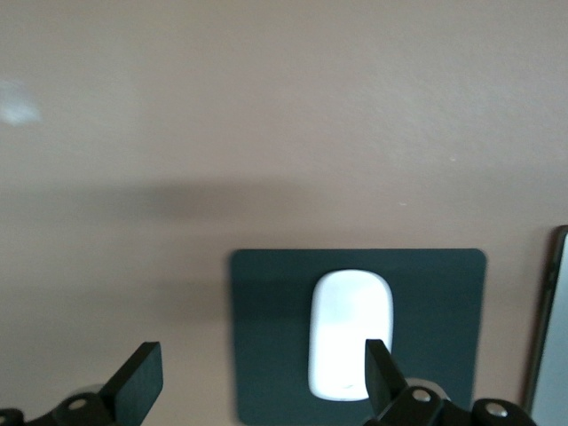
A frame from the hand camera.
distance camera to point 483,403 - 99 mm
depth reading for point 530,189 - 264 mm
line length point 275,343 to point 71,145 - 227 mm
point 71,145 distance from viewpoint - 263 mm
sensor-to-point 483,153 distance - 259 mm
